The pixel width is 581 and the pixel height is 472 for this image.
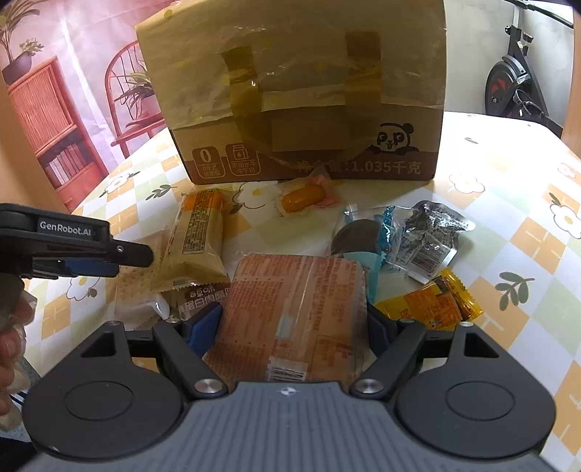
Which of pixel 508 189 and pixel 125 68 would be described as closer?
pixel 508 189

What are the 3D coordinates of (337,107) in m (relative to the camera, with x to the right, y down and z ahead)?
(0.045, -0.123, 0.237)

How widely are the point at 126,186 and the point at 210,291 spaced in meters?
0.34

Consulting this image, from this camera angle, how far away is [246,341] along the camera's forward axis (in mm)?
110

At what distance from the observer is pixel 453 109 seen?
149.6 cm

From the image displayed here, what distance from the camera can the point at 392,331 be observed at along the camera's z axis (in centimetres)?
8.9

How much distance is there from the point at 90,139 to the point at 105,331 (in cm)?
111.9

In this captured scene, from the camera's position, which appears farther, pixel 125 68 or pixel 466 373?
pixel 125 68

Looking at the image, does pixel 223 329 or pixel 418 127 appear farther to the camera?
pixel 418 127

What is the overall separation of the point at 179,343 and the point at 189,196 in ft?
0.71

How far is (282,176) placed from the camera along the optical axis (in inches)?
12.47

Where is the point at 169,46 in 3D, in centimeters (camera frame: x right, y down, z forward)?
(-12.5, -19.8, 21.2)

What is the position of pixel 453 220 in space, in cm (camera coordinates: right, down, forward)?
(14.9, -1.5, 21.7)

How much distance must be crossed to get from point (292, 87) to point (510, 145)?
372 millimetres

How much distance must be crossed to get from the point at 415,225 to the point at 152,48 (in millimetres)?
324

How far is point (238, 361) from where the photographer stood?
10.5 cm

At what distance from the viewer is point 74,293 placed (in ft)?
0.79

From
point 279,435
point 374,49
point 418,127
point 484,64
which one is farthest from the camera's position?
point 484,64

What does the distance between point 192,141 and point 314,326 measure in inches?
10.82

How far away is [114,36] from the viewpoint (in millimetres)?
694

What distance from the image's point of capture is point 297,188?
304mm

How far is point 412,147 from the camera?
255 mm

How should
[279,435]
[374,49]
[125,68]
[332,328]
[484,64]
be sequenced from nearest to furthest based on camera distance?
[279,435] → [332,328] → [374,49] → [125,68] → [484,64]
